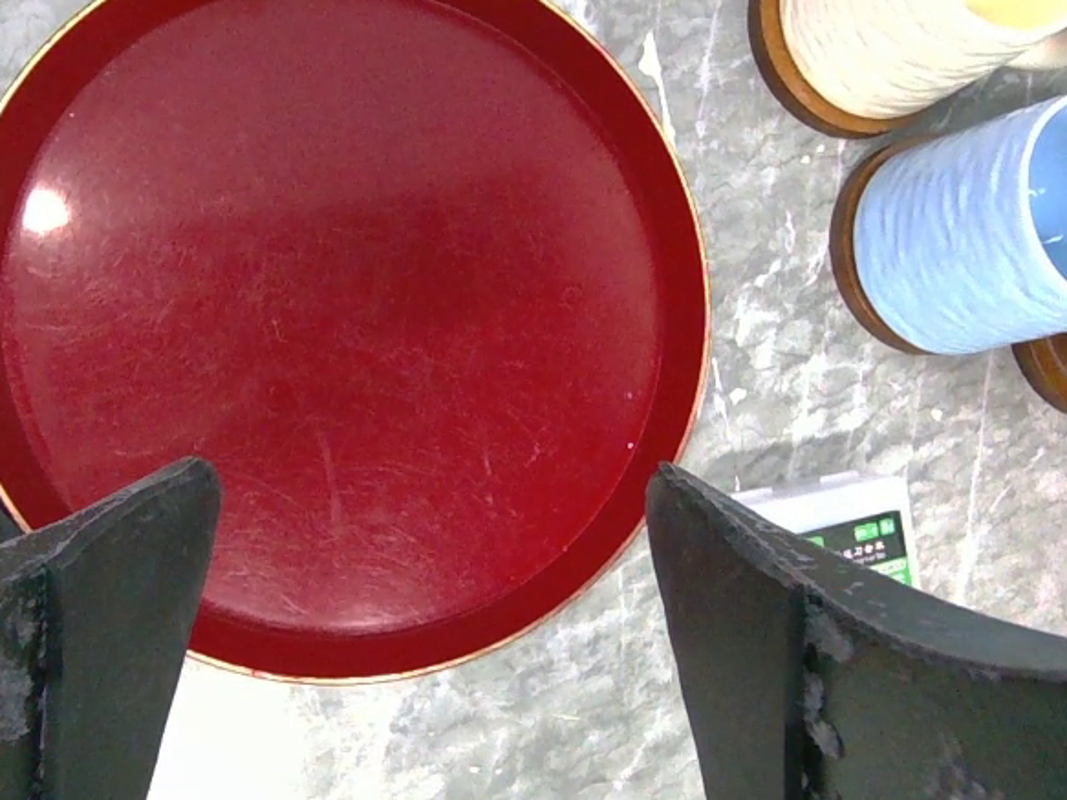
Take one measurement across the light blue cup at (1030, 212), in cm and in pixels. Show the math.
Real size ≈ 8.9 cm
Opposite edges: (1009, 115), (1057, 333)
Apparent size = √((1057 - 1009)² + (333 - 115)²) = 223 px
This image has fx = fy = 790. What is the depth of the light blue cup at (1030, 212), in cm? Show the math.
Depth = focal length · real size / apparent size = 790 · 8.9 / 223 = 31.5 cm
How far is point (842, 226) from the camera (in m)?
0.379
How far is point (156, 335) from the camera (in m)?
0.321
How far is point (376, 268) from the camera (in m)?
0.339
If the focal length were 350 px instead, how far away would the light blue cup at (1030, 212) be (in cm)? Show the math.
Depth = focal length · real size / apparent size = 350 · 8.9 / 223 = 14.0 cm
